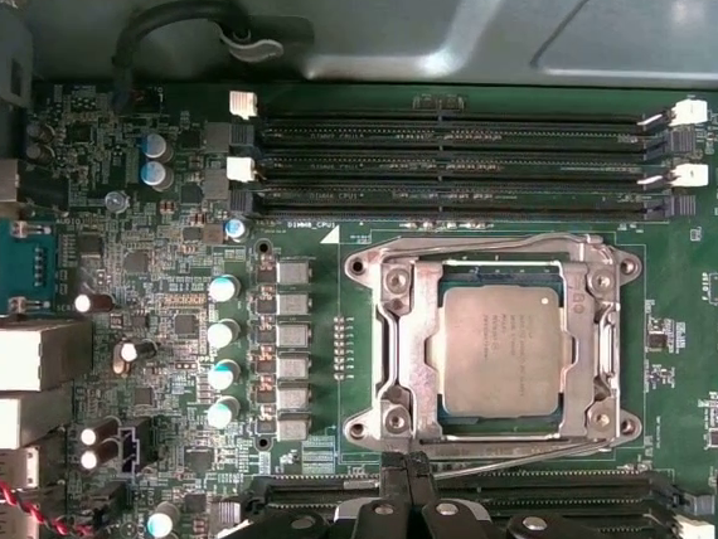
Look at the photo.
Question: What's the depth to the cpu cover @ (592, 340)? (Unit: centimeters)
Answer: Relative to the camera, the cpu cover @ (592, 340) sits at a depth of 16.5cm.

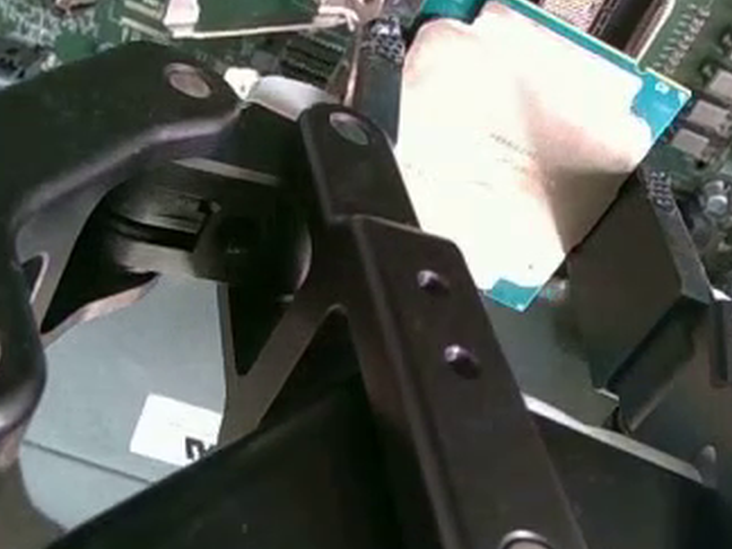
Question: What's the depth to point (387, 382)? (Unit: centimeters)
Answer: Relative to the camera, point (387, 382) sits at a depth of 7.9cm.

